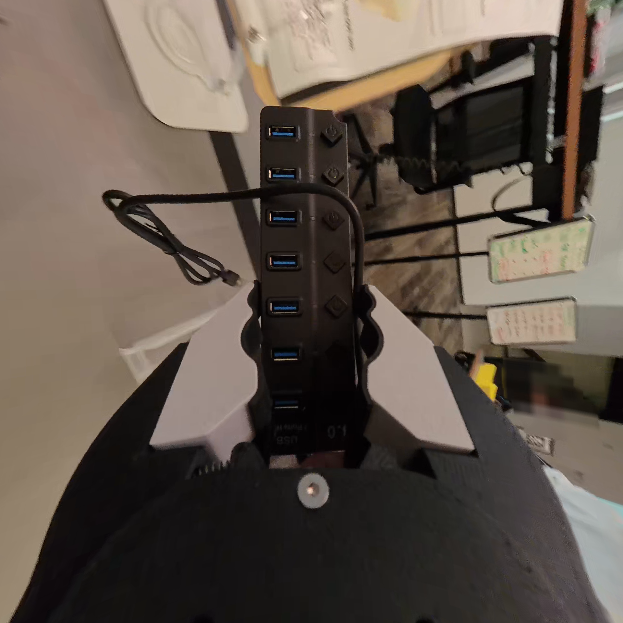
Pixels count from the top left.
farther from viewpoint the grey table located at (67,168) vs the black USB hub located at (303,242): grey table
the spot at (412,76) / the grey table located at (67,168) distance (inches): 16
the spot at (620,177) camera distance (inches): 112
